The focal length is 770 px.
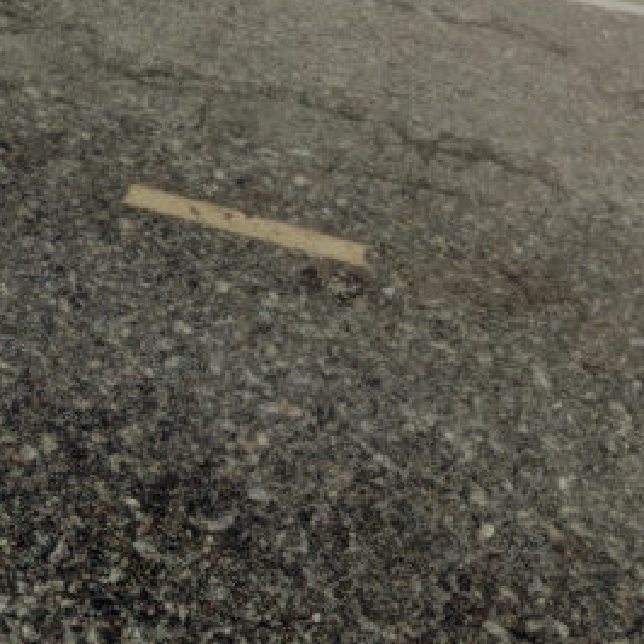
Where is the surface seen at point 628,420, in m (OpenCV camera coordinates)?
(1.65, 0.49, 5.09)

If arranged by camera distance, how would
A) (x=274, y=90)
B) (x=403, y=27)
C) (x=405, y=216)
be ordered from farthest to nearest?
(x=403, y=27), (x=274, y=90), (x=405, y=216)

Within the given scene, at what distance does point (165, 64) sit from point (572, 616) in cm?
441

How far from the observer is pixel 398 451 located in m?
4.69

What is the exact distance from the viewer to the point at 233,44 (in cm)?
619

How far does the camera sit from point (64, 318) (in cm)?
462

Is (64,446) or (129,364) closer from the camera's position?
(64,446)

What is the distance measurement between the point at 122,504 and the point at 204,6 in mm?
4323

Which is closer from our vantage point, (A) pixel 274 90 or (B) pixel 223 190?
(B) pixel 223 190

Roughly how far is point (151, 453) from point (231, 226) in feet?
5.36

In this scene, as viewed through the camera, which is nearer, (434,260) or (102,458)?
(102,458)

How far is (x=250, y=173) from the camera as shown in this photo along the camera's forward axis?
5.48 m

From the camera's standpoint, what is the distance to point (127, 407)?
14.6ft

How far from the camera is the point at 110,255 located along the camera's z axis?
4.91 meters

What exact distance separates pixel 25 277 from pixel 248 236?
1496 mm

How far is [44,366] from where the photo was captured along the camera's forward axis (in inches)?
175

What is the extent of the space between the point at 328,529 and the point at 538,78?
163 inches

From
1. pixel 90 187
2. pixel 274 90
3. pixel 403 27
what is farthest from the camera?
pixel 403 27

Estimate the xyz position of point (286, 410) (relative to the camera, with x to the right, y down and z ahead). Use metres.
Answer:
(-0.24, 0.48, 4.66)

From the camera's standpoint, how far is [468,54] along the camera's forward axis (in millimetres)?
6647

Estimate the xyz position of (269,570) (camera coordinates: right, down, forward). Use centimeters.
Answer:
(-31, 122, 425)

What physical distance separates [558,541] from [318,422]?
51.4 inches

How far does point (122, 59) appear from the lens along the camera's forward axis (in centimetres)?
585
